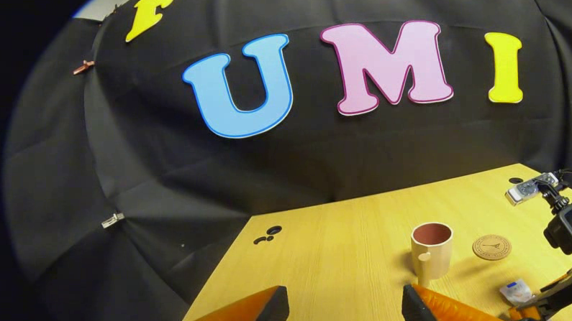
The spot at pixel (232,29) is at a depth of 569 mm.
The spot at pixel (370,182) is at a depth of 681 mm.
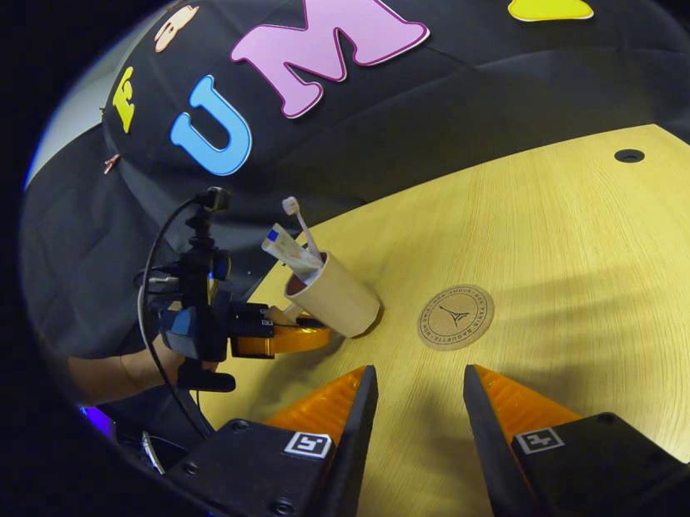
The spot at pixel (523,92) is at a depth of 302 mm.
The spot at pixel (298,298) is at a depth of 288 mm.
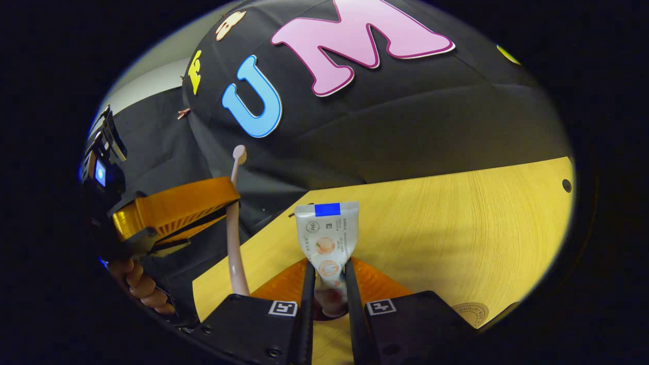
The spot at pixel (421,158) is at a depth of 354 mm.
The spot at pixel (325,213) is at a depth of 109 mm.
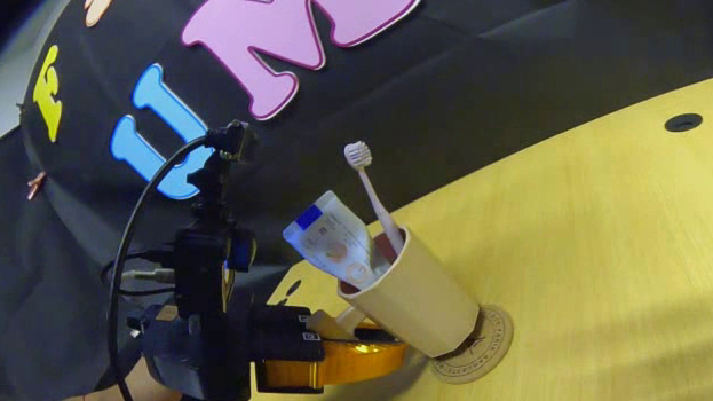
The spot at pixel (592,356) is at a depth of 177 mm.
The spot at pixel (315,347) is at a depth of 236 mm.
